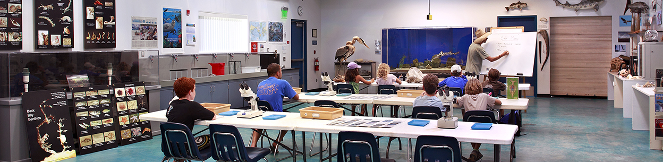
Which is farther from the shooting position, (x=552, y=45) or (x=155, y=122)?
(x=552, y=45)

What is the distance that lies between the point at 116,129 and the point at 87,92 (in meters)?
0.62

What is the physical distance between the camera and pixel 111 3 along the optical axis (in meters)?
7.22

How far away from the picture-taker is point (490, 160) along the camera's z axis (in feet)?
17.1

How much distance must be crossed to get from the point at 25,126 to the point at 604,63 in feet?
36.4

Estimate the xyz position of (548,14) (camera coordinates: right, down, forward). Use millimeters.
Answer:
(4939, -1523, 11102)

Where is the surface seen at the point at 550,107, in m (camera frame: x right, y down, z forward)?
(4.27, 0.52, 9.54)

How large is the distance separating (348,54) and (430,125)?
286 inches

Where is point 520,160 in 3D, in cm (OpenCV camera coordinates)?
(201, 85, 518)

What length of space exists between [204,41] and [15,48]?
156 inches

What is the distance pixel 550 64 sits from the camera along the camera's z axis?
11406 mm

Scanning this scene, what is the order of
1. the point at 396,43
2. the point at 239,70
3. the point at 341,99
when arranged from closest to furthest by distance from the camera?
the point at 341,99 → the point at 239,70 → the point at 396,43

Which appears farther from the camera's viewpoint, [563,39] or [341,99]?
[563,39]

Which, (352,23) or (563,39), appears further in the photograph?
(352,23)

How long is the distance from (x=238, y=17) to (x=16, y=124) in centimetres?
559

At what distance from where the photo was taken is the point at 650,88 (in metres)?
6.70

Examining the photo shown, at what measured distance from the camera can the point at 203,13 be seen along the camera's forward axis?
31.3 ft

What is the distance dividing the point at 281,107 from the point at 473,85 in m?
2.26

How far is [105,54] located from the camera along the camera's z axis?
6.59 meters

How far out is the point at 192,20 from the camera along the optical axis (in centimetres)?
927

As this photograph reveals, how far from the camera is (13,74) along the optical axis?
549 centimetres

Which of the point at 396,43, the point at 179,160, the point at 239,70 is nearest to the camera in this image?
the point at 179,160

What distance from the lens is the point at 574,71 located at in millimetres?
11281
